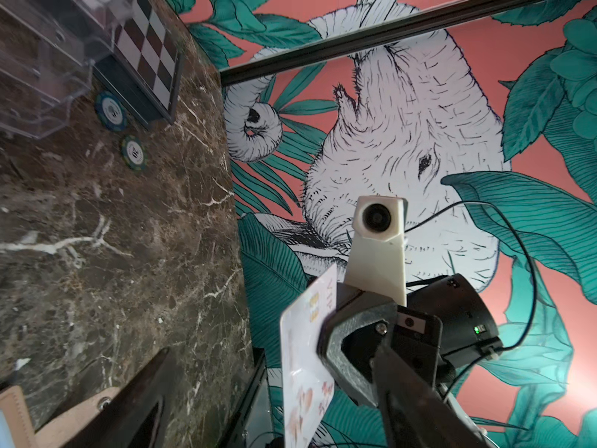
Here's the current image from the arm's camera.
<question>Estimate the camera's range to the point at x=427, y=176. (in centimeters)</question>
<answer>65.1 centimeters.</answer>
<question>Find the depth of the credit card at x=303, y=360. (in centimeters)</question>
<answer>11.9 centimeters.</answer>
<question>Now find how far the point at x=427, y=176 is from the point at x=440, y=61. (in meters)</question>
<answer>0.263 meters.</answer>
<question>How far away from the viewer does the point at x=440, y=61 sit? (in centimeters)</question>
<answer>64.4 centimeters.</answer>
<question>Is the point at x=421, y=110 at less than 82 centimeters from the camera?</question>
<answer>Yes.</answer>
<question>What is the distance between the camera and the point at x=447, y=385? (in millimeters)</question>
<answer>279 millimeters.</answer>
